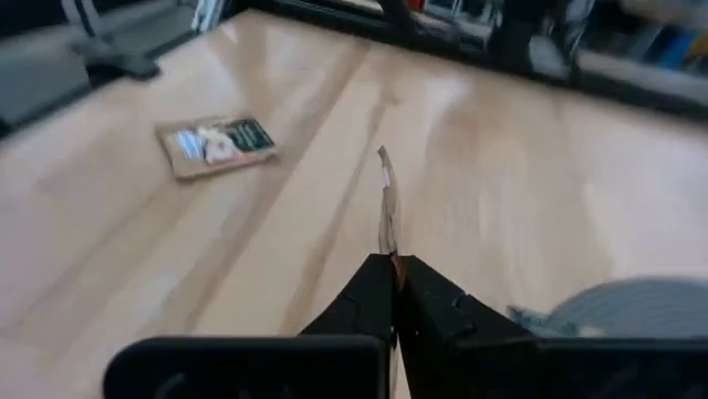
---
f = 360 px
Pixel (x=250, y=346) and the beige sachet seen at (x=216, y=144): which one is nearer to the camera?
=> pixel (x=250, y=346)
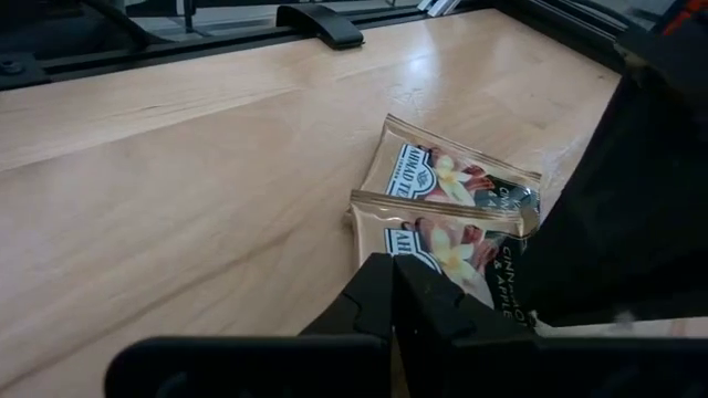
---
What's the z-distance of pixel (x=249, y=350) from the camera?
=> Pixel (x=249, y=350) sits about 3.5 cm away.
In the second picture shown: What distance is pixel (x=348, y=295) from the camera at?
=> It's 7.5 cm away.
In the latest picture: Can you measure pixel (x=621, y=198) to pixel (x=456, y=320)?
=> It comes to 6.7 cm.
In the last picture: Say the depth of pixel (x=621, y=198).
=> 9.7 cm from the camera.
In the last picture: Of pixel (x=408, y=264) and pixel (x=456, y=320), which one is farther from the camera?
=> That would be pixel (x=408, y=264).
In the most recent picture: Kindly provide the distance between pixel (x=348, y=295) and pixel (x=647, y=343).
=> It comes to 5.0 cm.
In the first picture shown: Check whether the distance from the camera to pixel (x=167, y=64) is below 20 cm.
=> No
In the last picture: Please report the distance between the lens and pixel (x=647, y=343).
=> Its depth is about 3.6 cm.
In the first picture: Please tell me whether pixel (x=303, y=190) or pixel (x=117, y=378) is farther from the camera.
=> Pixel (x=303, y=190) is more distant.
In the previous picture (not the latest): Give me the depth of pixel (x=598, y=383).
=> It's about 3.7 cm away.
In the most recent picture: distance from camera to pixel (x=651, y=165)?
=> Approximately 8.9 cm.
